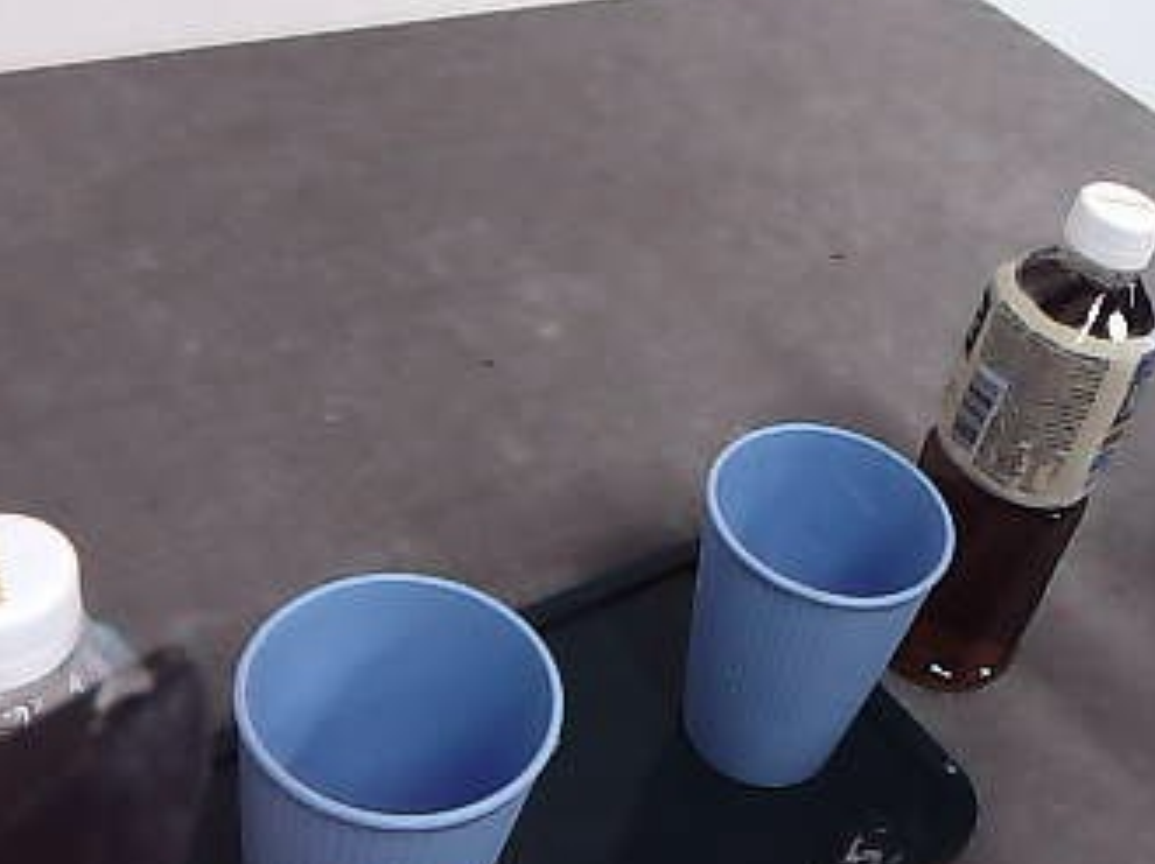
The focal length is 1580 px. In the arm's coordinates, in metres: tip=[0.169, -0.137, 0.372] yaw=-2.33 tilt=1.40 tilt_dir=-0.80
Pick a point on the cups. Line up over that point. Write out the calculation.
Cups: pixel (393, 830)
Going straight down, the gripper lands: below the image
Gap right in the image ≈ -0.051 m
Gap up in the image ≈ 0.180 m
Image right, in the arm's axes = (cos(yaw), sin(yaw)) = (cos(-2.33), sin(-2.33)) = (-0.688, -0.725)
Image up, in the arm's axes = (-sin(yaw), cos(yaw)) = (0.725, -0.688)
Move = gap right · image right + gap up · image up = -0.051 · (-0.688, -0.725) + 0.180 · (0.725, -0.688) = (0.166, -0.087) m
Goal = tip + move = (0.169, -0.137) + (0.166, -0.087) = (0.335, -0.224) m
Length of the move = √(0.166² + (-0.087)²) = 0.187 m
Already lined up (within 0.02 m)? 0.187 ≥ 0.02, so no
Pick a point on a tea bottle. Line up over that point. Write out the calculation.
Tea bottle: pixel (1044, 425)
Going straight down, the gripper lands: below the image
Gap right in the image ≈ 0.132 m
Gap up in the image ≈ 0.362 m
Image right, in the arm's axes = (cos(yaw), sin(yaw)) = (cos(-2.33), sin(-2.33)) = (-0.688, -0.725)
Image up, in the arm's axes = (-sin(yaw), cos(yaw)) = (0.725, -0.688)
Move = gap right · image right + gap up · image up = 0.132 · (-0.688, -0.725) + 0.362 · (0.725, -0.688) = (0.172, -0.345) m
Goal = tip + move = (0.169, -0.137) + (0.172, -0.345) = (0.341, -0.482) m
Length of the move = √(0.172² + (-0.345)²) = 0.385 m
Already lined up (within 0.02 m)? 0.385 ≥ 0.02, so no
